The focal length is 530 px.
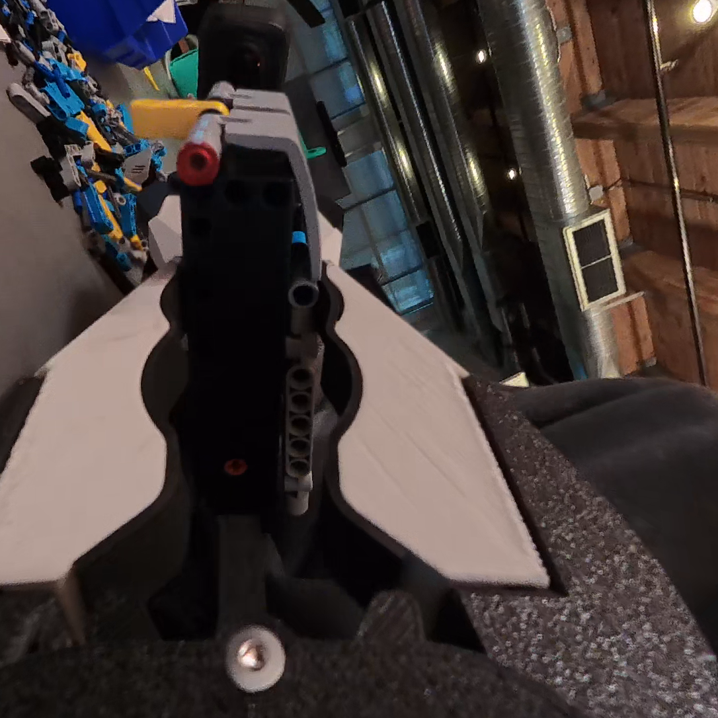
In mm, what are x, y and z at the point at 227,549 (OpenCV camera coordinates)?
(-33, 45, 127)

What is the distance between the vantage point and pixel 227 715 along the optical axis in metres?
0.049

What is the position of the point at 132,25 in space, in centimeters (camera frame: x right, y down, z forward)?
(-20.1, -29.3, 41.2)

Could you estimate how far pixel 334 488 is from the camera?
0.247ft

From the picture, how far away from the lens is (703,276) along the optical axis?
4.282 m

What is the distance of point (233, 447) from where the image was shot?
0.134 meters

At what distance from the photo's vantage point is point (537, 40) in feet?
11.464

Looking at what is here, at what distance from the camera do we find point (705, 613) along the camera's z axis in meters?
0.308

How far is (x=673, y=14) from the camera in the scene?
135.62 inches

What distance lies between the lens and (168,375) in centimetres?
9.7

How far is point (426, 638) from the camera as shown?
6.9 cm
